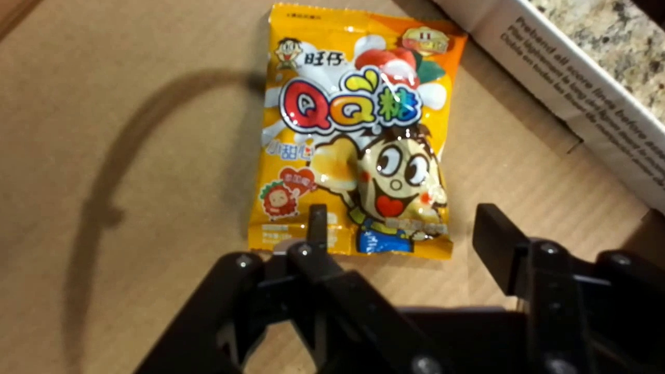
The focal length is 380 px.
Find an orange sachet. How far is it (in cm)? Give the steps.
Position in the image: (358, 138)
Endpoints: (263, 126), (445, 138)
Size in pixels = √((445 - 263)² + (138 - 126)²) = 182 px
Real size ≈ 7.8 cm
Distance from the camera = focal length · real size / size in pixels = 380 · 7.8 / 182 = 16.3 cm
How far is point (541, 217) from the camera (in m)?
0.174
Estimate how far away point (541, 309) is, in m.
0.087
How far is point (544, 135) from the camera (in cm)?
17.5
